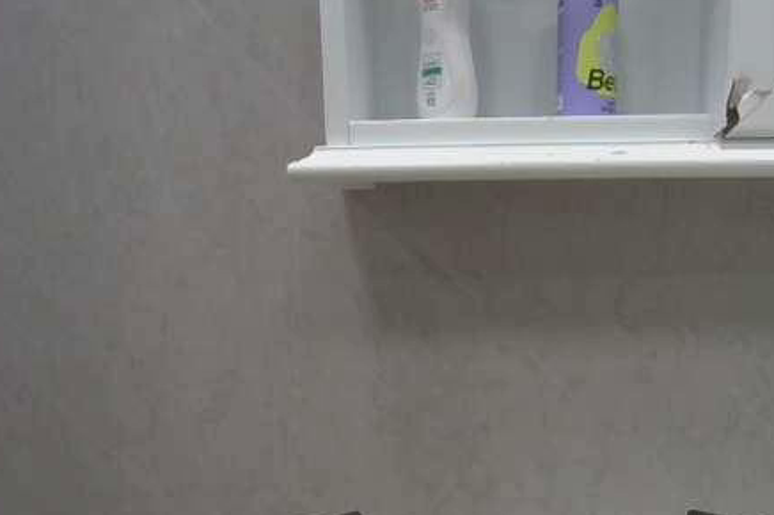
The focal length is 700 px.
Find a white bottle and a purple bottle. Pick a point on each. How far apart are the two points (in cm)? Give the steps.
White bottle: pixel (444, 29), depth ≈ 50.9 cm
Purple bottle: pixel (590, 32), depth ≈ 50.0 cm
Difference across the image ≈ 10.5 cm
Depth difference = 50.9 − 50.0 = 0.9 cm
Total distance = √(difference across the image² + depth difference²) = √(10.5² + 0.9²) = 10.5 cm
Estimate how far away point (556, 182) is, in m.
0.591
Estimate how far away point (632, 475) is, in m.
0.634
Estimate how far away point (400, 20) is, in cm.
57.2
